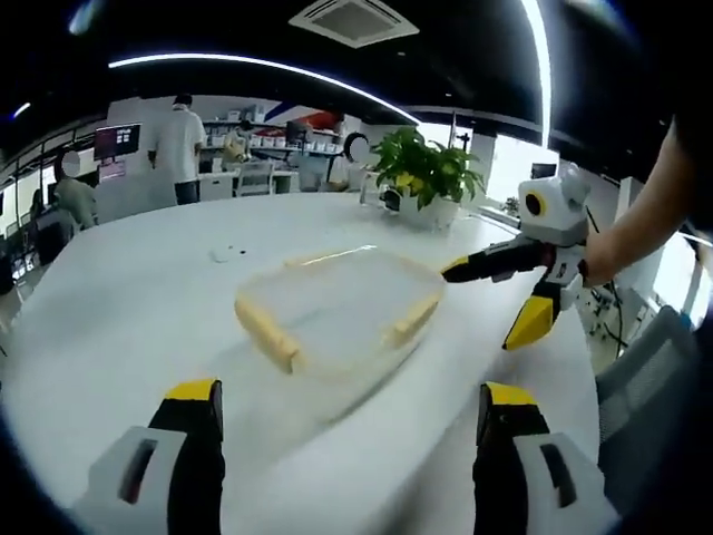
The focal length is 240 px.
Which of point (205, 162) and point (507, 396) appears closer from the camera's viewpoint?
point (507, 396)

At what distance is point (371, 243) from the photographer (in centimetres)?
52.1

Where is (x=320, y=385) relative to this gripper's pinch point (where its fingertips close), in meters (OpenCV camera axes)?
(-0.024, 0.038, 0.054)

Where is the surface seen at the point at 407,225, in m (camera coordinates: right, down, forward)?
(0.179, -0.166, 0.745)

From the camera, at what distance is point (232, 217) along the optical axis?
0.583 meters

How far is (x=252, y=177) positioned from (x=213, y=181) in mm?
579

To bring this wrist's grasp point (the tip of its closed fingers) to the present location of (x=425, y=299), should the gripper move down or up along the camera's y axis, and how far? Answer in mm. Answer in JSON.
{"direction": "up", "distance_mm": 33}

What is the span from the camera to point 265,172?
2.898 metres

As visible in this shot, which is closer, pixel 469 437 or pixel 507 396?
pixel 507 396

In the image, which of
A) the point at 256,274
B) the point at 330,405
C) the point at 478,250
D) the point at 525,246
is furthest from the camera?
the point at 478,250

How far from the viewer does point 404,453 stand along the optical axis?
0.423ft

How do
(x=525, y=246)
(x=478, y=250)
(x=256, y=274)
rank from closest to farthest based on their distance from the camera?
(x=525, y=246), (x=256, y=274), (x=478, y=250)

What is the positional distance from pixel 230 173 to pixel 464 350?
3.208 meters

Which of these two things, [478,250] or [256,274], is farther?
[478,250]

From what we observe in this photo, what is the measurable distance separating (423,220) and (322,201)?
0.439 metres

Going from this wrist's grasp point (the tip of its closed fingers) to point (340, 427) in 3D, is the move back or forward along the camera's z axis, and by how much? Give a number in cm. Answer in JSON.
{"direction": "forward", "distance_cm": 2.1}

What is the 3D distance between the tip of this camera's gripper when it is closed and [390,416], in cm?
7.4

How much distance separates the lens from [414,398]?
0.175m

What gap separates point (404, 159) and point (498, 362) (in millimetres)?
614

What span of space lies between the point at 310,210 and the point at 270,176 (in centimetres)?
271.0

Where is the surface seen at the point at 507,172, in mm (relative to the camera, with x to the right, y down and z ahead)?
(3672, -2465, 4291)

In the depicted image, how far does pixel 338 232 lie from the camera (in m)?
0.561

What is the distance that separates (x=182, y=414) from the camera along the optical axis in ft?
0.198

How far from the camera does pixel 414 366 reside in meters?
0.210

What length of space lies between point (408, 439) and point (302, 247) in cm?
37.1

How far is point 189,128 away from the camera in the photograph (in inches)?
62.11

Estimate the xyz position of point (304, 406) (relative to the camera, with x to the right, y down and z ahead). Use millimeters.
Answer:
(-36, 98, 157)
